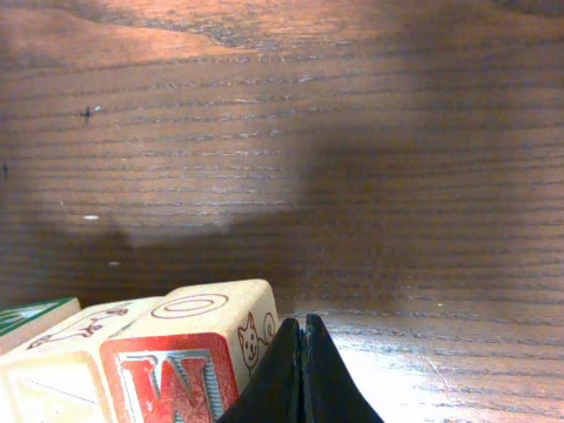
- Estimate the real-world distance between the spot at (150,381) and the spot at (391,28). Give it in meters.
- 0.11 meters
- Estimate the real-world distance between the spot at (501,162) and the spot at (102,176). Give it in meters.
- 0.13 meters
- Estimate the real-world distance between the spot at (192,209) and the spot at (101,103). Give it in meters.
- 0.05 meters
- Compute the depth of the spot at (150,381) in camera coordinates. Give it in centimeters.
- 8 centimeters
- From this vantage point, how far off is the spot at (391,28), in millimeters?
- 112 millimeters
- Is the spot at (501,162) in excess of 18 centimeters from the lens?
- no
